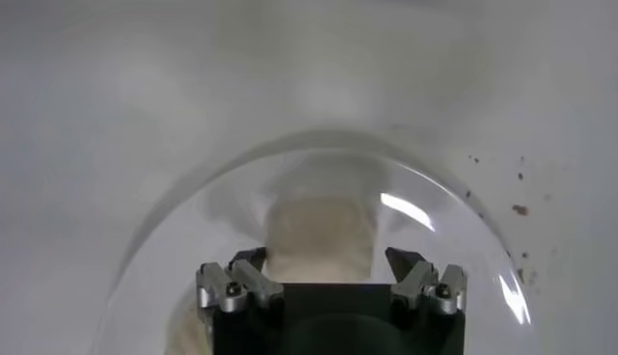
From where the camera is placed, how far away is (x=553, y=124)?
0.29 metres

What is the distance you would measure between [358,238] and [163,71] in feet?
0.67

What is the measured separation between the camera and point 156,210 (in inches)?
9.45

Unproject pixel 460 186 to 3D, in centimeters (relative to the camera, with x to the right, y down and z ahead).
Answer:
(12.7, 0.7, 27.1)

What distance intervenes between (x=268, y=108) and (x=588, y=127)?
29.5cm

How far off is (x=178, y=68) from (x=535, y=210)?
0.33 meters

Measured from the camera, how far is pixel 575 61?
29.8 cm

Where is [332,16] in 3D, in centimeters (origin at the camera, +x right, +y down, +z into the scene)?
(1.7, -14.1, 27.3)

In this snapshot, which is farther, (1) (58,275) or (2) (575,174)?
(2) (575,174)

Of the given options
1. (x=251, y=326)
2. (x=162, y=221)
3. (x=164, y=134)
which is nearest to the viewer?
(x=251, y=326)

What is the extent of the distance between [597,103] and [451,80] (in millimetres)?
146

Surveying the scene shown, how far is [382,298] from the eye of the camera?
15.5cm

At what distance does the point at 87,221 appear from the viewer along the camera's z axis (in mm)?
234

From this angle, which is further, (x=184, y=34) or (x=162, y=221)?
(x=184, y=34)

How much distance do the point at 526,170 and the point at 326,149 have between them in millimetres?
185

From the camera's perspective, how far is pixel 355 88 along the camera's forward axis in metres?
0.27

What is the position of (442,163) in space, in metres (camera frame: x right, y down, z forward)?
(0.112, -0.013, 0.271)

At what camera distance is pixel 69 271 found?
0.23 meters

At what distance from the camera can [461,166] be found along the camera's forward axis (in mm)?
273

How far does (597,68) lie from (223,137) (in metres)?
0.35

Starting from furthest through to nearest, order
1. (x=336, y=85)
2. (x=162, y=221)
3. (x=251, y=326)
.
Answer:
1. (x=336, y=85)
2. (x=162, y=221)
3. (x=251, y=326)

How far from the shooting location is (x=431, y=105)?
276 mm

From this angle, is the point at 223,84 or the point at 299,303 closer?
the point at 299,303
